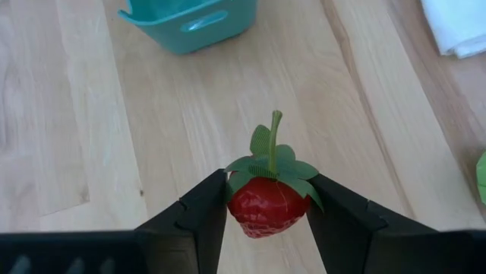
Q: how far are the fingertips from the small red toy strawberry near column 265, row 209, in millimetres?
32 millimetres away.

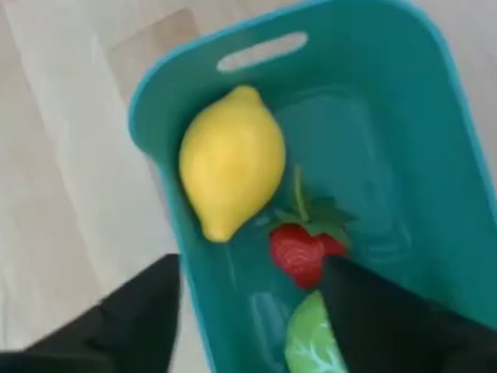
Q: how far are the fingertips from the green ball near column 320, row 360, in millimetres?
48 millimetres away.

